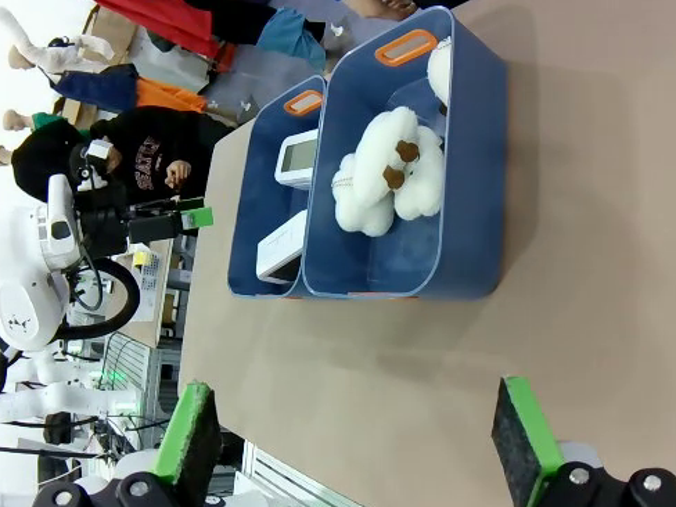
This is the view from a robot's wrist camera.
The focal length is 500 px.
the camera and the spot at 514,54 less than 0.74 m apart? Answer yes or no.

yes

What's the range from the camera to the spot at 324,410?

0.616 m

Checking: how far is the spot at 232,169 from my camera right now?

1.025 m

Does the camera see the spot at 542,118 at a greater distance than the spot at 384,474? Answer yes or no.

no

Which is the more faraway one, the spot at 583,272 or the spot at 424,42?

the spot at 424,42

